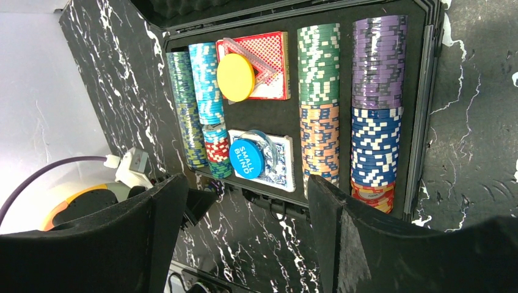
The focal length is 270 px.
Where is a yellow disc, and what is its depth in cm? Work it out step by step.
Position in the image: (236, 75)
Opposite edges: (236, 54), (236, 101)
Size in pixels = 101 - 54 = 47 px
Actual size ≈ 4.9 cm
Depth = focal length · actual size / size in pixels = 270 · 4.9 / 47 = 28.1 cm
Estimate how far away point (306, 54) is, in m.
0.23
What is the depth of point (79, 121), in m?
0.74
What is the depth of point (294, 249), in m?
0.42
